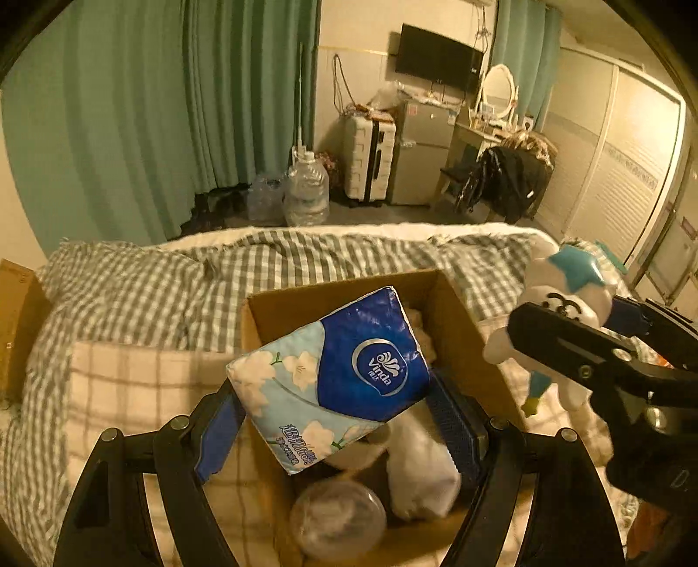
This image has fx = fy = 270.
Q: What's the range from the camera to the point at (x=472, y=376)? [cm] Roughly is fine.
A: About 20 centimeters.
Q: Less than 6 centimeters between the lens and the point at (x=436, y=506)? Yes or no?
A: No.
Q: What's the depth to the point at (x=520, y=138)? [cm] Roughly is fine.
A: About 102 centimeters.
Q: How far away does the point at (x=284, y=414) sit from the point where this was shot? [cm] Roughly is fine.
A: About 9 centimeters.
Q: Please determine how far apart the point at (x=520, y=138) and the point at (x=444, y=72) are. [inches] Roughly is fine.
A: About 36 inches.
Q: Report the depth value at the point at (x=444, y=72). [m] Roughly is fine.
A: About 1.38 meters.
